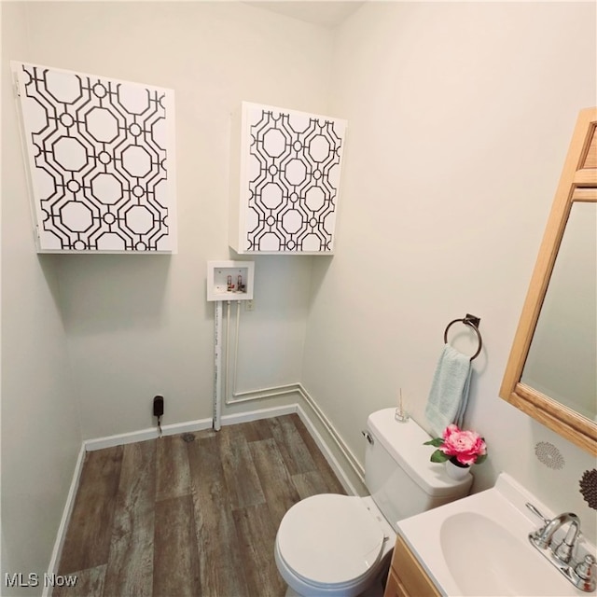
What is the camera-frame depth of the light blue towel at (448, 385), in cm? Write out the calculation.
Edges: (458, 350), (436, 437)
Actual size parallel to the image plane ≈ 32.1 cm
Apparent size = √((458 - 436)² + (437 - 350)²) = 90 px
Focal length ≈ 330 px
Distance from the camera = focal length × actual size / apparent size = 330 × 32.1 / 90 = 117.7 cm
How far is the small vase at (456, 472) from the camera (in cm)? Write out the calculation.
Edges: (445, 470), (470, 470)
Actual size parallel to the image plane ≈ 8.3 cm
Apparent size = 470 - 445 = 25 px
Distance from the camera = focal length × actual size / apparent size = 330 × 8.3 / 25 = 109.6 cm
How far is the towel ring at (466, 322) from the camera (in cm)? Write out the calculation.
Edges: (469, 313), (469, 360)
Actual size parallel to the image plane ≈ 16.3 cm
Apparent size = 360 - 313 = 47 px
Distance from the camera = focal length × actual size / apparent size = 330 × 16.3 / 47 = 114.4 cm
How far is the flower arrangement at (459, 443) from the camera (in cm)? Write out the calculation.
Edges: (424, 443), (487, 453)
Actual size parallel to the image plane ≈ 21.1 cm
Apparent size = √((487 - 424)² + (453 - 443)²) = 64 px
Distance from the camera = focal length × actual size / apparent size = 330 × 21.1 / 64 = 108.8 cm
